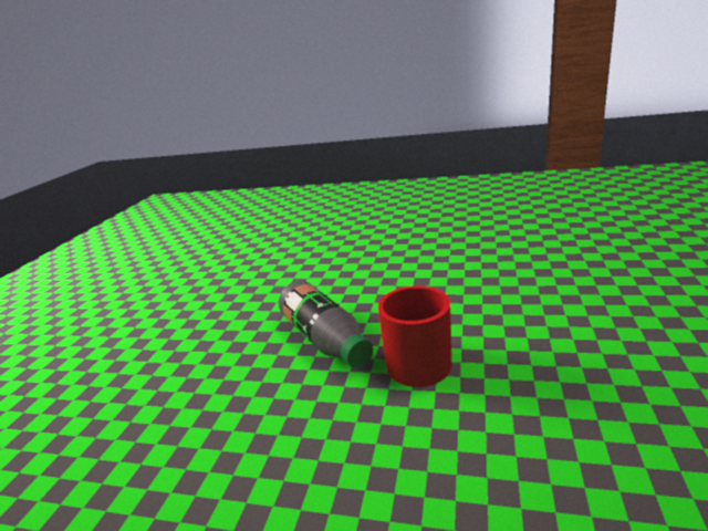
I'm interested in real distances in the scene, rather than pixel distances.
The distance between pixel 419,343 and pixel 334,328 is 4 inches.
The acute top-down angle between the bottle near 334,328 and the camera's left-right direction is 58°.
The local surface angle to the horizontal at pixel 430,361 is 89°.
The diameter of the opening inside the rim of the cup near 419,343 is 2 inches.
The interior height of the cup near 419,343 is 3 inches.
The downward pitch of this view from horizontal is 26°.
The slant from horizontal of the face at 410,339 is 90°.
